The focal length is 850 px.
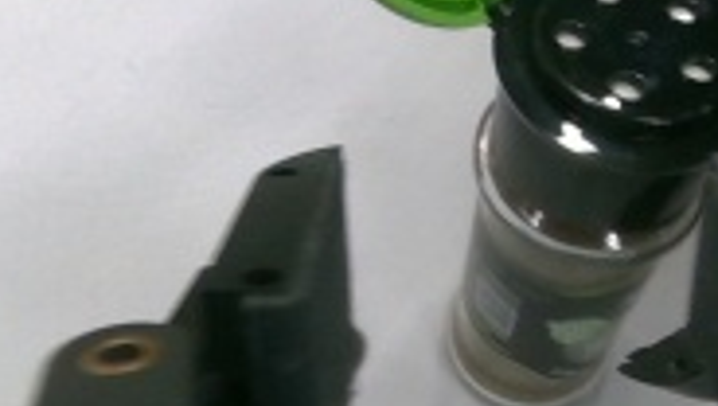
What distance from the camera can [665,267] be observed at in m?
0.22

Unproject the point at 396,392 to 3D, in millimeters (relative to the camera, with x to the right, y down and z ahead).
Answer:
(9, 46, 204)

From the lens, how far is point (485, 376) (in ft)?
0.63

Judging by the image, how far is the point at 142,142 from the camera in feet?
0.82

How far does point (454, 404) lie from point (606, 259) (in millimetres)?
77

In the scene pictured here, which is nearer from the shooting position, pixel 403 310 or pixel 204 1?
pixel 403 310

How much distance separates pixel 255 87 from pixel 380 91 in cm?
3.6

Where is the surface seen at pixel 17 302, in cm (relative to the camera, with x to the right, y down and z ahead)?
(-8.3, 2.5, 22.1)

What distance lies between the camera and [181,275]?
224 millimetres

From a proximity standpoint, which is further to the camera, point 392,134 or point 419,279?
point 392,134

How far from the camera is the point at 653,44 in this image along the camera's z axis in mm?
124

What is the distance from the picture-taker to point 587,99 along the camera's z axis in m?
0.12

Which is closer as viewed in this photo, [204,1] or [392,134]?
[392,134]

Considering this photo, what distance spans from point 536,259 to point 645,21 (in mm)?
43

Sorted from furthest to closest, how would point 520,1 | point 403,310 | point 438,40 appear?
point 438,40
point 403,310
point 520,1

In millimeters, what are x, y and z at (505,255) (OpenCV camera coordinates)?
(27, 10, 153)

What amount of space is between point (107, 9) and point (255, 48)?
4.7cm

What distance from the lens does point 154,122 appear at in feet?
0.83

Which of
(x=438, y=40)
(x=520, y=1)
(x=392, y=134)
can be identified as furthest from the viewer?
(x=438, y=40)

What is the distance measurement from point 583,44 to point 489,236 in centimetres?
4.4

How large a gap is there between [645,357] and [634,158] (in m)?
0.05

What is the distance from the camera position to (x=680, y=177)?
0.401 ft

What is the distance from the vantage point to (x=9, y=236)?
0.23m
